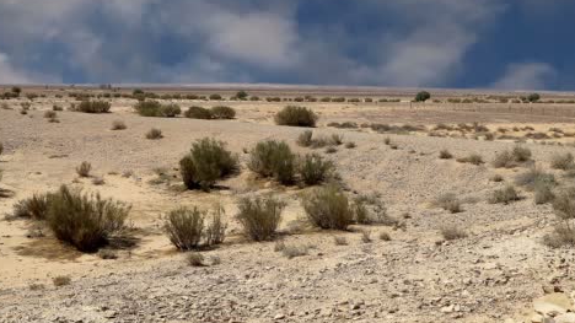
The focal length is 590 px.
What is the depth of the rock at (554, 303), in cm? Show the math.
Endpoints: (533, 308), (571, 301)
Actual size ≈ 38.5 cm
Size in pixels = √((571 - 533)² + (308 - 301)²) = 39 px
Distance = focal length · actual size / size in pixels = 590 · 38.5 / 39 = 582.4 cm
